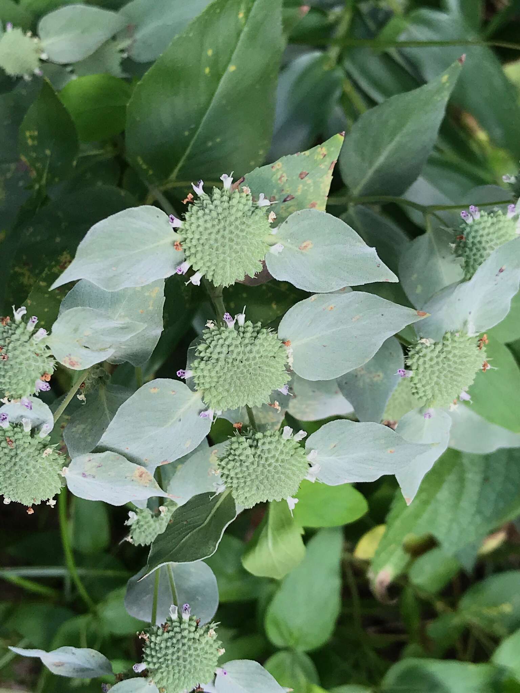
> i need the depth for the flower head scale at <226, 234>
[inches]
4.9in.
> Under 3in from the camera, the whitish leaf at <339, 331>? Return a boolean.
False
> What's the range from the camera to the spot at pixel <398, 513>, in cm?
Depth: 19.5cm.
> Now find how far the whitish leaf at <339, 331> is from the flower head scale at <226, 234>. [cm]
approx 2.5cm
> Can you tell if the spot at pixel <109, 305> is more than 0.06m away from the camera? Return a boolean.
True
